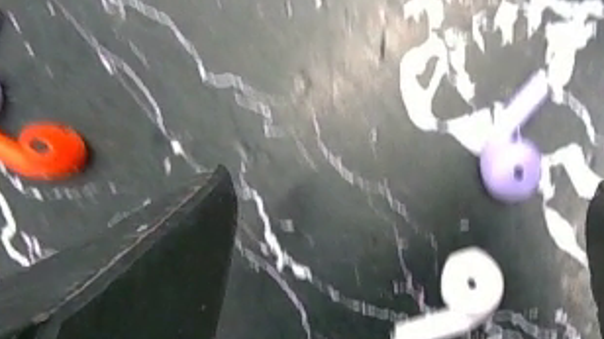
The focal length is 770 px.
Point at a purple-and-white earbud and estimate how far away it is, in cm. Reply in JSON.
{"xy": [510, 157], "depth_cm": 19.2}
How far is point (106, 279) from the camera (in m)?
0.093
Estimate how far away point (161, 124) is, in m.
0.205
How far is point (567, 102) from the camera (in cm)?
20.3
